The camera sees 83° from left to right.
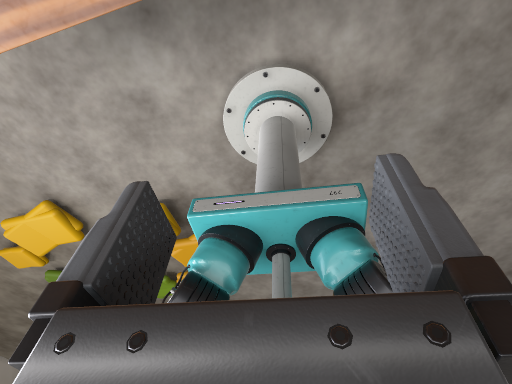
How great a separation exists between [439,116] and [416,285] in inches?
64.73

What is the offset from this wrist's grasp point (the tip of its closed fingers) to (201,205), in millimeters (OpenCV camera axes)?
(-155, 33, 676)

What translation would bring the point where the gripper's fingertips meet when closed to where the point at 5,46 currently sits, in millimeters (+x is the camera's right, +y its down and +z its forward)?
(-509, -298, 453)

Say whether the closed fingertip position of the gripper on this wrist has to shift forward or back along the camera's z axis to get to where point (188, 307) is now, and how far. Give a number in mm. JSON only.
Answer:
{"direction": "back", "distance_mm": 64}

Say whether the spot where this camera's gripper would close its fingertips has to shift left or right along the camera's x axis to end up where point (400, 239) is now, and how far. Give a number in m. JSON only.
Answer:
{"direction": "right", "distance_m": 0.044}

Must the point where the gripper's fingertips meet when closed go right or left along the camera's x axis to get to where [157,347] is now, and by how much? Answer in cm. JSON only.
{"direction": "left", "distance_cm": 2.4}

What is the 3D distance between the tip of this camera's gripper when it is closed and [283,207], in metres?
0.625

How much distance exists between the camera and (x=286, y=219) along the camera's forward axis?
77.3 centimetres

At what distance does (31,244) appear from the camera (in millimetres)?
2032

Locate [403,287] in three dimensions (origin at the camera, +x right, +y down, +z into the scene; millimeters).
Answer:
(49, 32, 96)

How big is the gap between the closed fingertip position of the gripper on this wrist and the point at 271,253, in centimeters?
74.4

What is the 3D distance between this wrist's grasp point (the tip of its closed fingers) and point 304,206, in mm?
625

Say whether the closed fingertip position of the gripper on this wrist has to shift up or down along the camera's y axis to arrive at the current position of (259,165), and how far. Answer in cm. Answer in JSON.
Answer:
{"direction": "up", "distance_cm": 10.4}

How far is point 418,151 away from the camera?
1559mm

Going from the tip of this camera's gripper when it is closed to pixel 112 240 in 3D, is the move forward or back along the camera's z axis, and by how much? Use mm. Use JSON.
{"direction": "back", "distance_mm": 31}

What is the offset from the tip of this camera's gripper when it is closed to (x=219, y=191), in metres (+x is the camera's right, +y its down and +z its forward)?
(-0.231, -0.007, 1.675)

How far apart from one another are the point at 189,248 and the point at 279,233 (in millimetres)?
1323

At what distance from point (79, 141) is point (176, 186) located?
1.903 ft

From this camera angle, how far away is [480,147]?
1526 millimetres

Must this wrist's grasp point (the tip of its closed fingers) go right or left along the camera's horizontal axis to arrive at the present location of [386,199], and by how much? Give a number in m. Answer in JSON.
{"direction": "right", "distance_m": 0.044}
